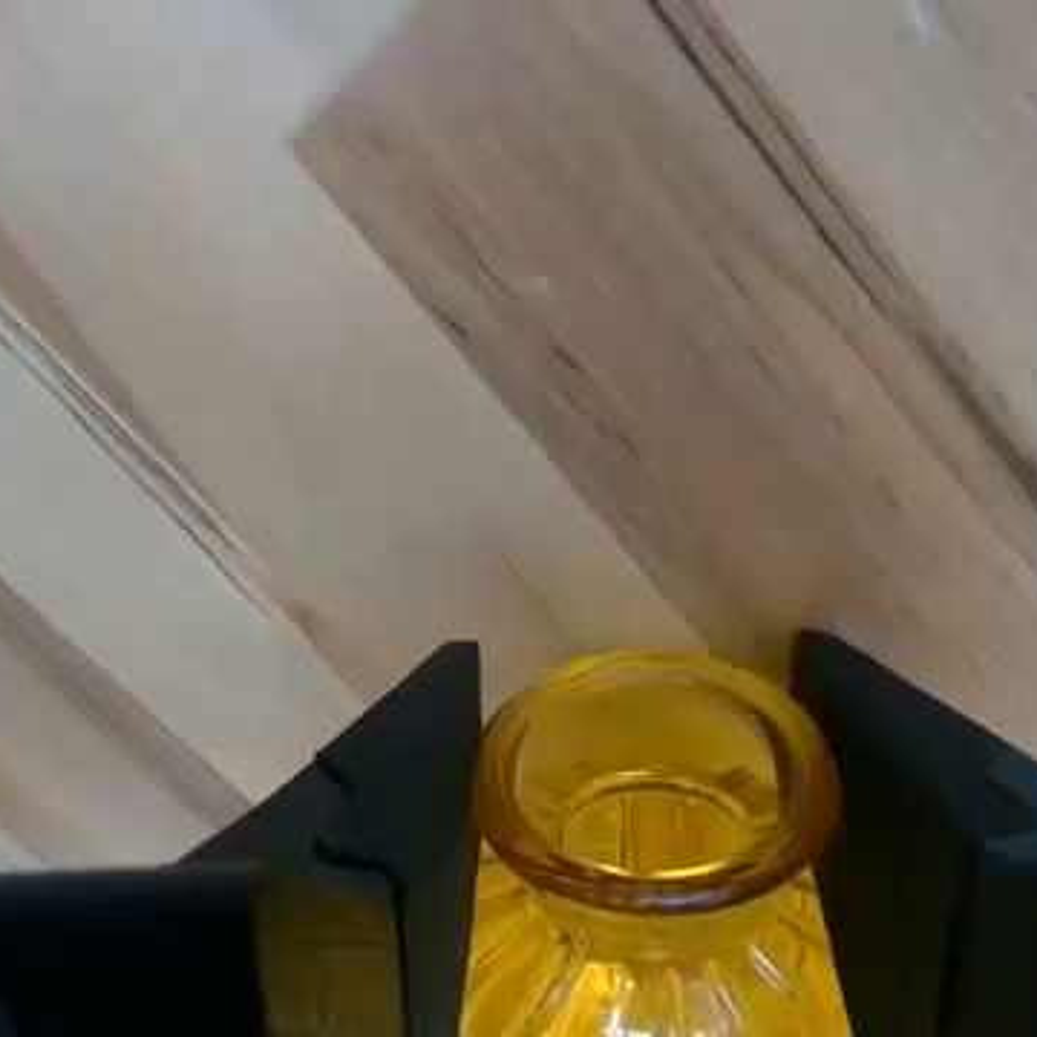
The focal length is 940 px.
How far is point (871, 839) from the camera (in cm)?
7.7
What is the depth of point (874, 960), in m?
0.077
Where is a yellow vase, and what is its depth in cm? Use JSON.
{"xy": [655, 787], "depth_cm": 8.9}
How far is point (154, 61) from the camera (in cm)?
8.9
